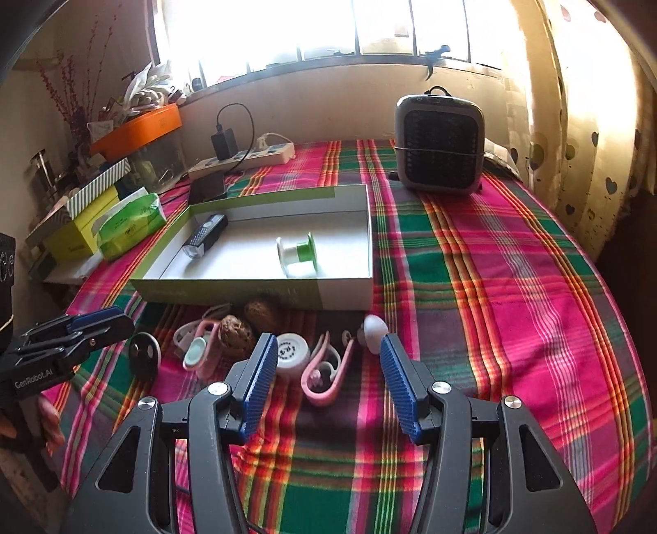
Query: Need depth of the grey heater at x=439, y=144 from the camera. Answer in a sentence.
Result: By my estimate, the grey heater at x=439, y=144 is 10.1 in from the camera.
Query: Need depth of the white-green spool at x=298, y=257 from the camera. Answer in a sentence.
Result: By my estimate, the white-green spool at x=298, y=257 is 8.9 in from the camera.
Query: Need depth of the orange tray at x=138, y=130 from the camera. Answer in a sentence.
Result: By my estimate, the orange tray at x=138, y=130 is 15.5 in from the camera.
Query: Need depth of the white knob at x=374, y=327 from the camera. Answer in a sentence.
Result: By my estimate, the white knob at x=374, y=327 is 6.0 in from the camera.
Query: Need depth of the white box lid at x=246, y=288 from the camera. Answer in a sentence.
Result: By my estimate, the white box lid at x=246, y=288 is 7.3 in from the camera.
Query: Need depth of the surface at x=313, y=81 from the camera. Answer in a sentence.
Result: By my estimate, the surface at x=313, y=81 is 18.6 in from the camera.
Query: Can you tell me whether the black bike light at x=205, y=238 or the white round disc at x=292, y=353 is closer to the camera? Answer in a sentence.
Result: Of the black bike light at x=205, y=238 and the white round disc at x=292, y=353, the shallower in depth is the white round disc.
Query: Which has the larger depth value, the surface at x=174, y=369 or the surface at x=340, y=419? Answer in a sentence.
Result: Depth comparison of the surface at x=174, y=369 and the surface at x=340, y=419: the farther is the surface at x=174, y=369.
